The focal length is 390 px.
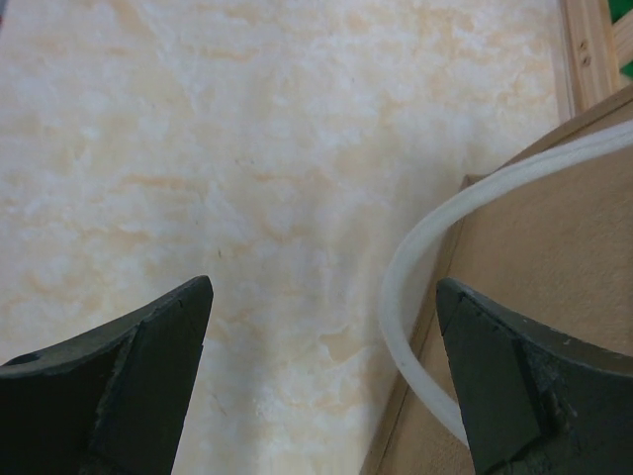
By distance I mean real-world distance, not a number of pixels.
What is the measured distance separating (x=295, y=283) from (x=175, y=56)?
24.7 cm

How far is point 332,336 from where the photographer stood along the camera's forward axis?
345 millimetres

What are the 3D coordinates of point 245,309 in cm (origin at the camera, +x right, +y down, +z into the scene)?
(-6.6, 6.1, 33.4)

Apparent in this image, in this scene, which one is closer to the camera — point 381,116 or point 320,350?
point 320,350

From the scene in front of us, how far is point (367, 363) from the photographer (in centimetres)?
34.6

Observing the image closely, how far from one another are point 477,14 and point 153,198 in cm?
42.9

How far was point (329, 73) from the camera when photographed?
40.2 centimetres

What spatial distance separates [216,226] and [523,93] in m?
0.384

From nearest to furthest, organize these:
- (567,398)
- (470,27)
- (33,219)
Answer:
(567,398)
(33,219)
(470,27)

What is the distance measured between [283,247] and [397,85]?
219 millimetres

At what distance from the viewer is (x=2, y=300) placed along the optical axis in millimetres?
297

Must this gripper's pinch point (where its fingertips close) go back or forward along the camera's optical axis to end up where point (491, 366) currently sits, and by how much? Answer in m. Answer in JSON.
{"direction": "back", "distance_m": 0.049}

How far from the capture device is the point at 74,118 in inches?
13.31

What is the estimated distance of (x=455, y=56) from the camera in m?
0.442

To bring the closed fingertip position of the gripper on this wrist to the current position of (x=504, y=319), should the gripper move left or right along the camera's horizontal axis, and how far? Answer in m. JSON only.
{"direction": "right", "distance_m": 0.046}

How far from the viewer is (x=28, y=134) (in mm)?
327

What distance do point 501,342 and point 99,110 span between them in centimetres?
37.7

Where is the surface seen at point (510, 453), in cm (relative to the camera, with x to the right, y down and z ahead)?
(4.5, 5.1, 9.1)

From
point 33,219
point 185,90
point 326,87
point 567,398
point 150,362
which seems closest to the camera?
point 567,398

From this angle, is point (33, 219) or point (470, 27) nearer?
point (33, 219)

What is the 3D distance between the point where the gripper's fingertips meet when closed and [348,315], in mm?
211

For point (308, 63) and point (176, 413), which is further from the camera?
point (308, 63)

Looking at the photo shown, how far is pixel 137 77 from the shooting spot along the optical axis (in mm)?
358

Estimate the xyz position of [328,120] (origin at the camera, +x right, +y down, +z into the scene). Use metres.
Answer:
(0.007, -0.119, 0.390)

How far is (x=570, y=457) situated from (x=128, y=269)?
1.067ft

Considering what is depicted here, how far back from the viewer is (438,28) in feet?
1.463

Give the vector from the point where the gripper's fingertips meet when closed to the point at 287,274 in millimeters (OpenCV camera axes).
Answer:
(-32, 14, 199)
